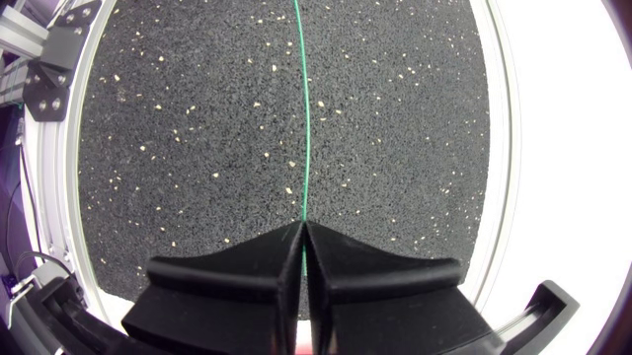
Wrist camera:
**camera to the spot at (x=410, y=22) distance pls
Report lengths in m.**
About 0.238 m

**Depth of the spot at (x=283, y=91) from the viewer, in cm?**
About 21.0 cm

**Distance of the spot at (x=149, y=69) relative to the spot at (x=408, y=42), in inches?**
About 12.1 in

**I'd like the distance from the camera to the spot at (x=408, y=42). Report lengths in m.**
About 0.238 m

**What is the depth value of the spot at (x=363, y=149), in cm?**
About 23.2 cm

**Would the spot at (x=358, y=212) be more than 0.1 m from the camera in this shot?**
Yes

